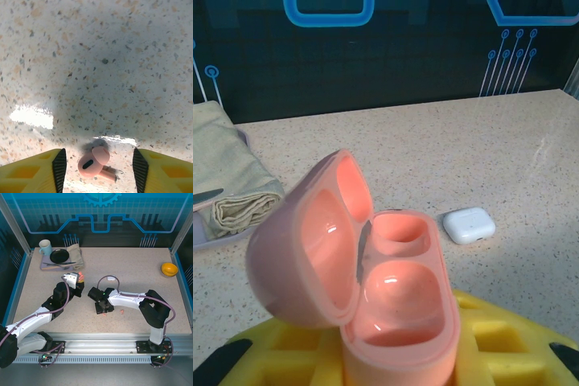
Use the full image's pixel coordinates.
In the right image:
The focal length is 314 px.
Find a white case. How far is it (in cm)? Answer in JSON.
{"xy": [469, 225], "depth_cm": 36.8}
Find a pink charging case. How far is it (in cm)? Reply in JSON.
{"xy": [379, 298], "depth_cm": 6.6}
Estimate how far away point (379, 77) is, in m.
0.557
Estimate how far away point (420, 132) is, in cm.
54.0
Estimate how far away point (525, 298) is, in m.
0.327
